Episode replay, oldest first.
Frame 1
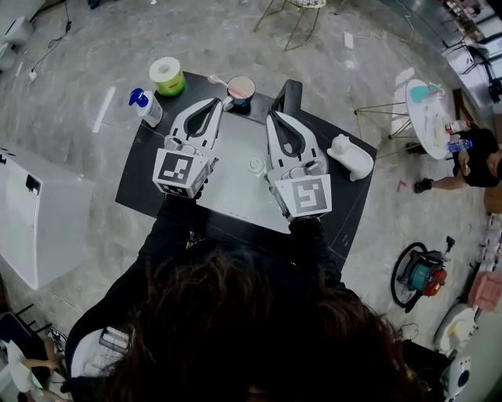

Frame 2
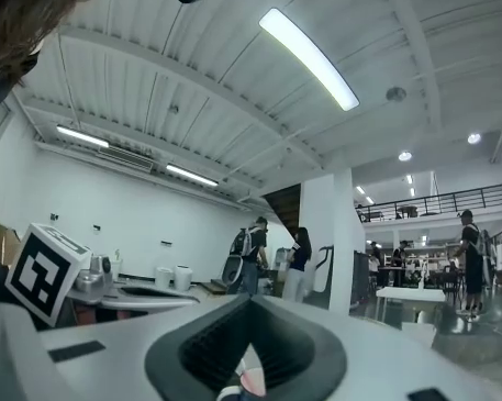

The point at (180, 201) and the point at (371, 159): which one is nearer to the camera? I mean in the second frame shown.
The point at (371, 159).
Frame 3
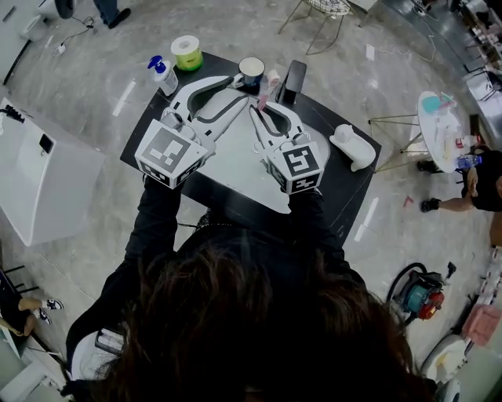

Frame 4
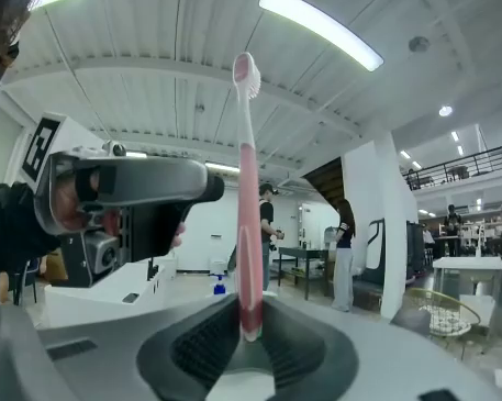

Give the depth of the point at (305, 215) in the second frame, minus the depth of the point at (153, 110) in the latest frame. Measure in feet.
2.6 ft.
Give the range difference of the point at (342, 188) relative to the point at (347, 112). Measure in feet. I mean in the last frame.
Around 5.0 ft.
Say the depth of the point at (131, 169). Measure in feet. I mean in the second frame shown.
Around 11.1 ft.
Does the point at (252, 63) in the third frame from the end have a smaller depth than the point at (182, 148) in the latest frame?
Yes.
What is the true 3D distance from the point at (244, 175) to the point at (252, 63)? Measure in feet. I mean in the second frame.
Around 8.1 ft.
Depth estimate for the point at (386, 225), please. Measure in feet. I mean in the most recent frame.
Around 5.8 ft.
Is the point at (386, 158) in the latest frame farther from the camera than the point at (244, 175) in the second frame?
No.
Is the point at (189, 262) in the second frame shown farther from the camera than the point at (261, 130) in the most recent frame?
Yes.
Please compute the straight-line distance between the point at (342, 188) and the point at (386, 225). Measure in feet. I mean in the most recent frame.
Around 6.6 ft.
